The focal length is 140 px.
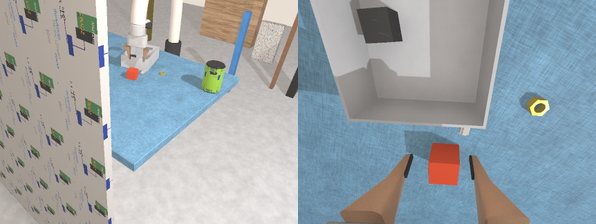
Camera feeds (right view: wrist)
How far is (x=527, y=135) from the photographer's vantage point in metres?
0.195

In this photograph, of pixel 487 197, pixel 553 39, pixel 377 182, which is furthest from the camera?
pixel 377 182

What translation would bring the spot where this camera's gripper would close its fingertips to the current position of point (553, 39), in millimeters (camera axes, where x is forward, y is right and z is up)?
(2, 112, 114)

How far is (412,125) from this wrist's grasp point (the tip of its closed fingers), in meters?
0.072

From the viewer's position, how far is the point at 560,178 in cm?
22.7

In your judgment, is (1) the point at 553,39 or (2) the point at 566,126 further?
(2) the point at 566,126

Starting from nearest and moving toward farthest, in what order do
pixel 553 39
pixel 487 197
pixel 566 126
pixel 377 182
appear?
pixel 487 197 → pixel 553 39 → pixel 566 126 → pixel 377 182

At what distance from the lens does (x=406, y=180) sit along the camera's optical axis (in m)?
0.247

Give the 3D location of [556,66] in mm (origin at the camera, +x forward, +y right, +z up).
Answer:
(154, 117, 49)

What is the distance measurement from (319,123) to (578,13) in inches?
12.81

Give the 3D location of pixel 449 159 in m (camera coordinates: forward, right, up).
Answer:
(0.180, 0.003, -0.059)

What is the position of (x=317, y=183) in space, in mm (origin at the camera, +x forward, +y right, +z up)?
(262, -234, -129)

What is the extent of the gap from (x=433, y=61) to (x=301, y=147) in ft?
0.812

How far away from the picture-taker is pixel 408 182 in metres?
0.249

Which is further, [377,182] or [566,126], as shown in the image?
[377,182]

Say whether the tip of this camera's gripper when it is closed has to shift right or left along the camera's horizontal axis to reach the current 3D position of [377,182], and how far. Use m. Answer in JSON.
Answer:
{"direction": "left", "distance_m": 0.115}

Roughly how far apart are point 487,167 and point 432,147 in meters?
0.094

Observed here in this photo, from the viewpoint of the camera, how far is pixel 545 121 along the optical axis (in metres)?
0.184

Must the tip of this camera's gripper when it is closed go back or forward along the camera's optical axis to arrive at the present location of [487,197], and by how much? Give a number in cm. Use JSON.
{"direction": "back", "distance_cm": 5.0}

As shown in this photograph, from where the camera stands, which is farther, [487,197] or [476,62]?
[476,62]

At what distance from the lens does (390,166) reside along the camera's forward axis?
0.766 ft

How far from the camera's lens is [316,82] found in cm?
17.5

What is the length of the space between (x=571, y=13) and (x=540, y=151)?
0.543ft

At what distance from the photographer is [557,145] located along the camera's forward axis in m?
0.200

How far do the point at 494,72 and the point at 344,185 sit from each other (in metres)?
0.312

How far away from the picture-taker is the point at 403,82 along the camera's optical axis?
0.167 m

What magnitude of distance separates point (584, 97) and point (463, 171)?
18.5 centimetres
